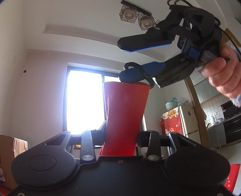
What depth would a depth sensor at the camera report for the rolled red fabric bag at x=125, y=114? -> 11 cm
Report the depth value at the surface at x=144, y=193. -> 4 cm
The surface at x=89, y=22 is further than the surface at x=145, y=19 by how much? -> 37 cm
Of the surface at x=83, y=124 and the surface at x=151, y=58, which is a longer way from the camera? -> the surface at x=151, y=58
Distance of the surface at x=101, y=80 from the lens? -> 224 cm
